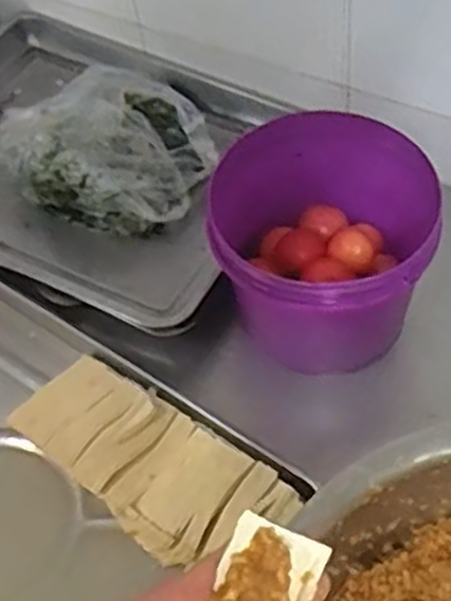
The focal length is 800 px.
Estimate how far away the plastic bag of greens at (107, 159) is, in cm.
96.8
